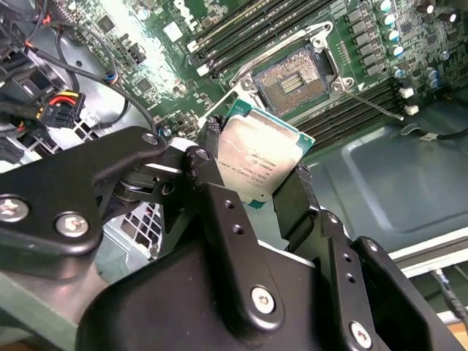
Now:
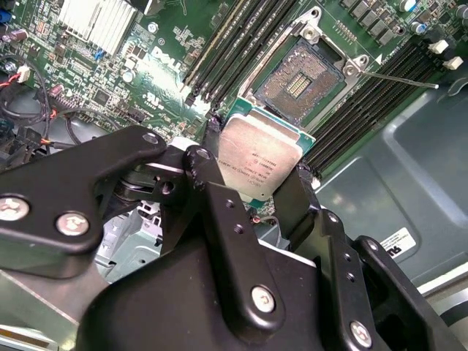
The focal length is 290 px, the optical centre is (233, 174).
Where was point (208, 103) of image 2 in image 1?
[210, 69]
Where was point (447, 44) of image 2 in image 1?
[412, 93]
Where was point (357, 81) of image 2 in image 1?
[339, 98]
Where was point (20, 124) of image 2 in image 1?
[6, 15]
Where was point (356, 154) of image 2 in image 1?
[316, 160]
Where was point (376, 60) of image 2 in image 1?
[358, 86]
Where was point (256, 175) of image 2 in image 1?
moved
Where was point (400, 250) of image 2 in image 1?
hidden
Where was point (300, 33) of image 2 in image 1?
[310, 39]
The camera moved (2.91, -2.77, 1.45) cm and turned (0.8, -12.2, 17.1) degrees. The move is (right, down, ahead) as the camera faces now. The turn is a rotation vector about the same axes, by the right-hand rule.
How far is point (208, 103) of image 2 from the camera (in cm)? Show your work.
In image 1: (210, 69)
Lens distortion: small
Without the rotation = (210, 69) rotated by (-0.8, 12.2, -17.1) degrees = (242, 76)
Disparity in x = 242 - 208 = 34 px
Pixels from centre = 242 - 233 = 9 px
Depth = (focal length × move right - pixels from centre × move ahead) / disparity = (290 × 2.91 - 9 × 1.45) / 34 = (843.9 - 13.05) / 34 = 830.85 / 34 = 24.4 cm
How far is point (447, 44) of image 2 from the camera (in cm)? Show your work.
In image 1: (412, 93)
Lens distortion: small
Without the rotation = (412, 93) rotated by (-0.8, 12.2, -17.1) degrees = (470, 17)
Disparity in y = 17 - 44 = -27 px
Pixels from centre = 17 - 174 = -157 px
Depth = (focal length × move down - pixels from centre × move ahead) / disparity = (290 × (-2.77) - (-157) × 1.45) / (-27) = (-803.3 - (-227.65)) / (-27) = -575.65 / (-27) = 21.3 cm
